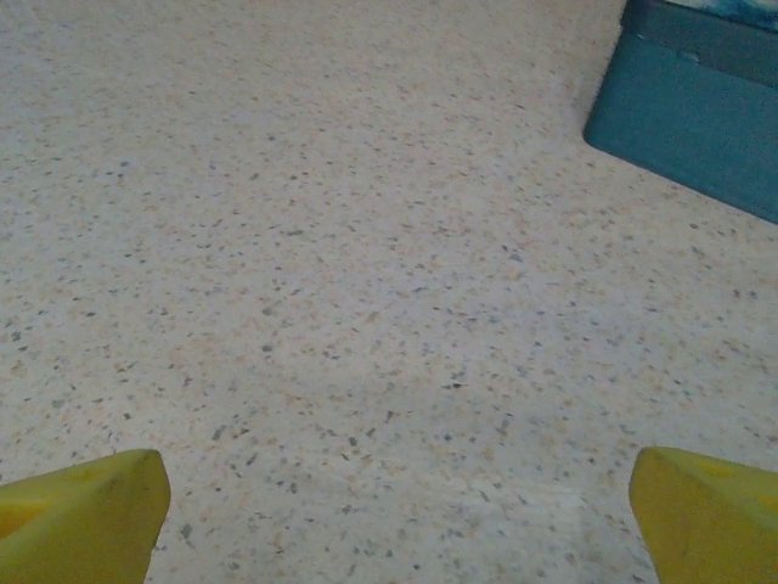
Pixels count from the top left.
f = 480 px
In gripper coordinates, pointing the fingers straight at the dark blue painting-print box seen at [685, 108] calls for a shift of 5.3 in right and 2.1 in up.
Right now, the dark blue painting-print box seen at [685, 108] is 8.7 in from the gripper tips.
